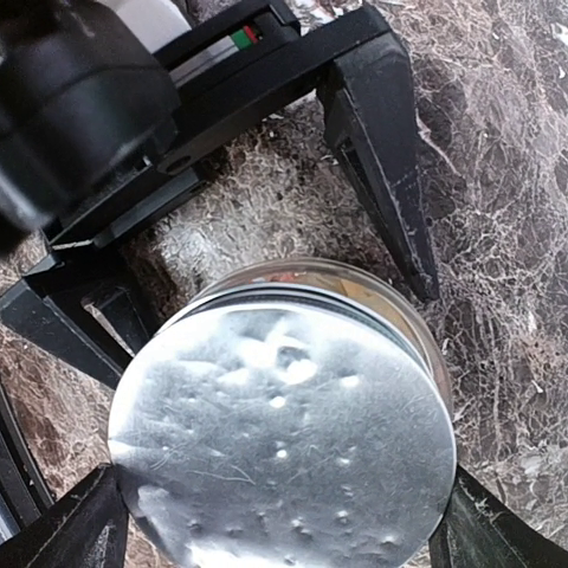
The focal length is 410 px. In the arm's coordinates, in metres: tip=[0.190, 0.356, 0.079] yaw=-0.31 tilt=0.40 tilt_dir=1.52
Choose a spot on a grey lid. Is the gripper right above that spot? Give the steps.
Grey lid: pixel (282, 437)
Where the gripper would land: (276, 490)
Offset right in the image ≈ 0.003 m
Offset up in the image ≈ 0.021 m
Image right, in the arm's axes = (cos(yaw), sin(yaw)) = (cos(-0.31), sin(-0.31)) = (0.952, -0.305)
Image up, in the arm's axes = (-sin(yaw), cos(yaw)) = (0.305, 0.952)
Move = offset right · image right + offset up · image up = 0.003 · (0.952, -0.305) + 0.021 · (0.305, 0.952) = (0.009, 0.019) m
Target = tip + move = (0.190, 0.356) + (0.009, 0.019) = (0.199, 0.375) m
Length of the move = √(0.009² + 0.019²) = 0.021 m
Lined up (within 0.02 m)? 0.021 ≥ 0.02, so no
